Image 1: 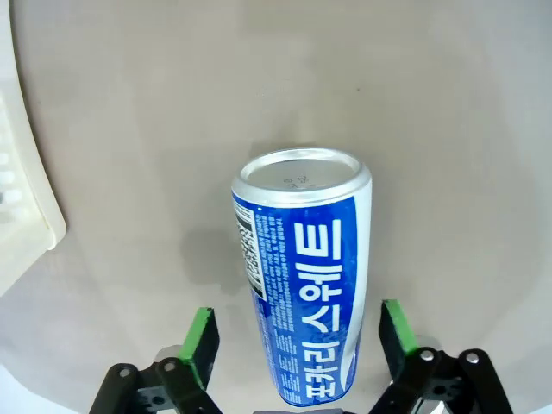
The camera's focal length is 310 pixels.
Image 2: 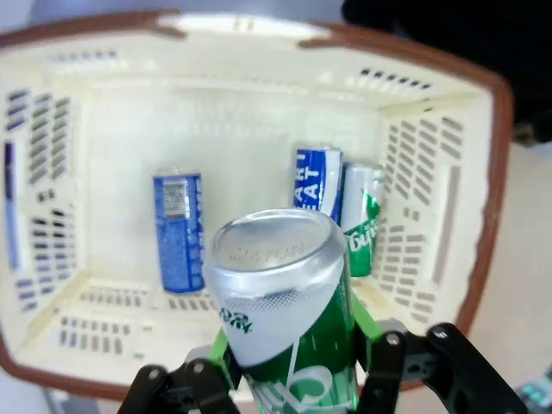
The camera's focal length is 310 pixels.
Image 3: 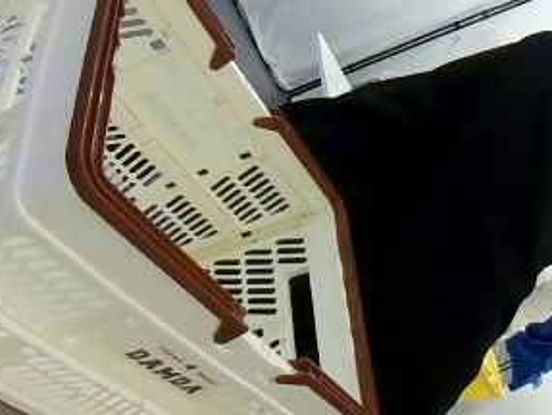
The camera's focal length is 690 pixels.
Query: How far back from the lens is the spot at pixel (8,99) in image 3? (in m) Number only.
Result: 0.365
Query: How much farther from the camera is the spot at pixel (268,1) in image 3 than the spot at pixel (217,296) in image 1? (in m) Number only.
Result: 3.648
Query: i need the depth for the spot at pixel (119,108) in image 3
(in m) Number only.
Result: 0.582
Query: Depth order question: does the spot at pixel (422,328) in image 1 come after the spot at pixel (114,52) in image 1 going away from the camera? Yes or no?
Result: yes
